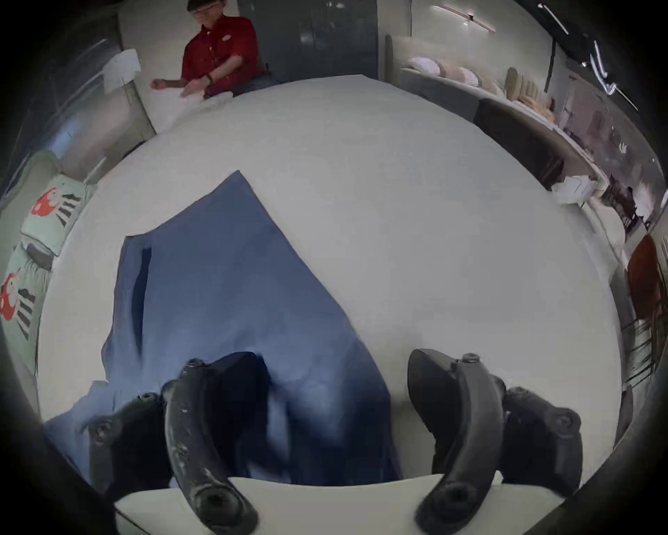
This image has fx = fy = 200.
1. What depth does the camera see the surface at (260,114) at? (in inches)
The depth is 12.7 inches.
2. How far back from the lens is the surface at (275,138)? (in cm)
Estimated at 23.5 centimetres.
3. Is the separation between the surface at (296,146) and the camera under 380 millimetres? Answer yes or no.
yes
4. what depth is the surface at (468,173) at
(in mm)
It's 180 millimetres away.
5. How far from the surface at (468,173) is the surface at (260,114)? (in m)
Approximately 0.411 metres.
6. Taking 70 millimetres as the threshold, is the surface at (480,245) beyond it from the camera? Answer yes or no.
yes
